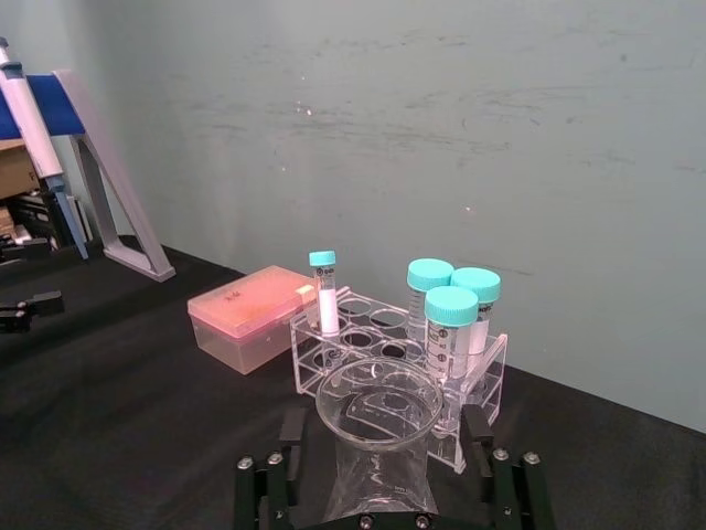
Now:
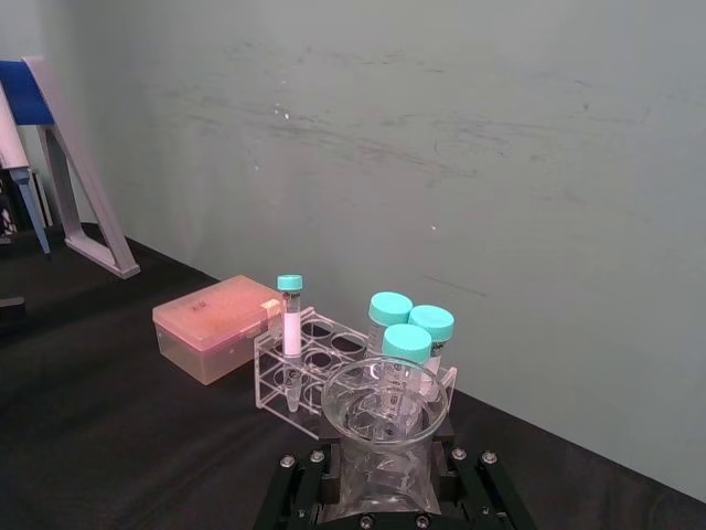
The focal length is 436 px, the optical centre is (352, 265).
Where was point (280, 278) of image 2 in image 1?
[312, 254]
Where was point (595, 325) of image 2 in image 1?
[654, 294]
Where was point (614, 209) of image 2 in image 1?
[666, 165]
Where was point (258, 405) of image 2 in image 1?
[299, 391]
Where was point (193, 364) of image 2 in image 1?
[231, 355]
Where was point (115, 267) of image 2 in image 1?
[151, 271]
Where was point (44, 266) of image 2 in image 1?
[84, 276]
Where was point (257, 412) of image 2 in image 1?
[299, 397]
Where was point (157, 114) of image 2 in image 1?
[184, 127]
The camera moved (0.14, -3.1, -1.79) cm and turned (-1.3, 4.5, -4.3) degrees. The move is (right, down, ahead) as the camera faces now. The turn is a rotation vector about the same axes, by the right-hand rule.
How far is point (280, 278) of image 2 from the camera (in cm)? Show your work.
In image 1: (312, 254)
Lens distortion: small
Corrected for the turn = (312, 254) rotated by (1.3, -4.5, 4.3) degrees = (278, 240)
Disparity in y = 240 - 278 = -38 px
Pixels from centre = 240 - 265 = -25 px
Depth = (focal length × move down - pixels from centre × move ahead) / disparity = (436 × (-3.1) - (-25) × (-1.79)) / (-38) = (-1351.6 - 44.75) / (-38) = -1396.35 / (-38) = 36.7 cm
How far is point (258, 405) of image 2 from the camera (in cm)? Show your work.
In image 1: (299, 391)
Lens distortion: small
Corrected for the turn = (299, 391) rotated by (1.3, -4.5, 4.3) degrees = (255, 376)
Disparity in y = 376 - 405 = -29 px
Pixels from centre = 376 - 265 = 111 px
Depth = (focal length × move down - pixels from centre × move ahead) / disparity = (436 × (-3.1) - 111 × (-1.79)) / (-29) = (-1351.6 - (-198.69)) / (-29) = -1152.91 / (-29) = 39.8 cm
